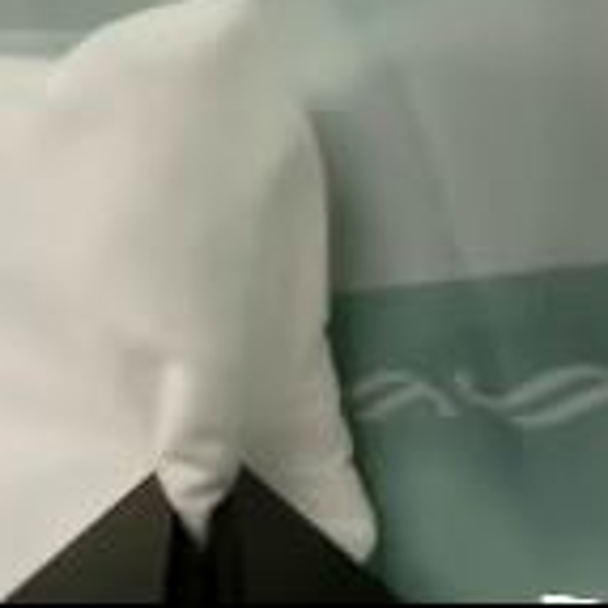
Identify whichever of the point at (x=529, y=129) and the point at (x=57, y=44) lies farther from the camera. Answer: The point at (x=57, y=44).
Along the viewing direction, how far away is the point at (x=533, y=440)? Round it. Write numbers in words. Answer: Fifteen centimetres.
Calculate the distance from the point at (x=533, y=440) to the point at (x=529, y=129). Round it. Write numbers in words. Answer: Five centimetres.
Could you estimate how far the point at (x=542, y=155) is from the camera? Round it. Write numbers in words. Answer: Thirteen centimetres.
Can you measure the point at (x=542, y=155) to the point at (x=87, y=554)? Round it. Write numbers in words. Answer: Eight centimetres.
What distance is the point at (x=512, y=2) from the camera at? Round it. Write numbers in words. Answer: Twelve centimetres.
